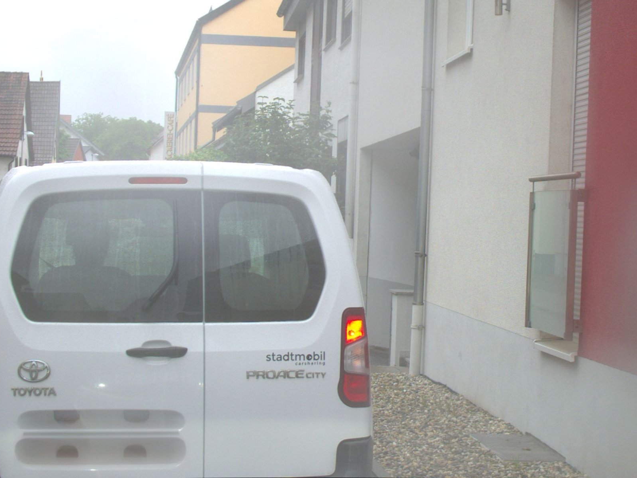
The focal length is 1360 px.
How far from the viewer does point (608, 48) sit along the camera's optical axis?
8365mm

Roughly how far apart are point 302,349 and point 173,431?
62cm

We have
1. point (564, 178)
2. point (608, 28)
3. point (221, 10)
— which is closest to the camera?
point (608, 28)

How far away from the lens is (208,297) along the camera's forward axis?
5.55m

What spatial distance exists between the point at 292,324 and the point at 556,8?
4832 millimetres

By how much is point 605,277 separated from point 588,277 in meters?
0.53

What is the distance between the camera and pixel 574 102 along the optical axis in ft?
30.8

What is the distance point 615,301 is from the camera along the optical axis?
809 cm

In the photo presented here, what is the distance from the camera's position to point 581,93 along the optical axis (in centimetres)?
942

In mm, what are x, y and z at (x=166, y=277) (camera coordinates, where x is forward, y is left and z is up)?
(5486, 614, -152)

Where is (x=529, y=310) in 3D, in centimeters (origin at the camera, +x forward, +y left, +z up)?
(1011, -156, -53)

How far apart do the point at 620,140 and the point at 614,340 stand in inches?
46.2

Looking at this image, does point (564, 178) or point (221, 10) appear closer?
point (564, 178)

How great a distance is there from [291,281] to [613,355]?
10.1 ft

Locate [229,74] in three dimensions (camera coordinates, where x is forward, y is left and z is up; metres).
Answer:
(54.13, 3.55, 6.48)

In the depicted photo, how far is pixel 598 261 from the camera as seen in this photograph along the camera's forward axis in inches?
332

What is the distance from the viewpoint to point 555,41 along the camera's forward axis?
9648mm

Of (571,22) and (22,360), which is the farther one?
(571,22)

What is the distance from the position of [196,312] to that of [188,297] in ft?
0.28

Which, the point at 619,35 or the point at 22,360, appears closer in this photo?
the point at 22,360

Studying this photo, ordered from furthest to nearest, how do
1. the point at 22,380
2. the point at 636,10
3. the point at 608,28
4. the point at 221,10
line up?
1. the point at 221,10
2. the point at 608,28
3. the point at 636,10
4. the point at 22,380

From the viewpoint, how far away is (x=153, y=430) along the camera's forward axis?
17.8ft

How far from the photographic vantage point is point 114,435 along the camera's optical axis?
17.9 ft
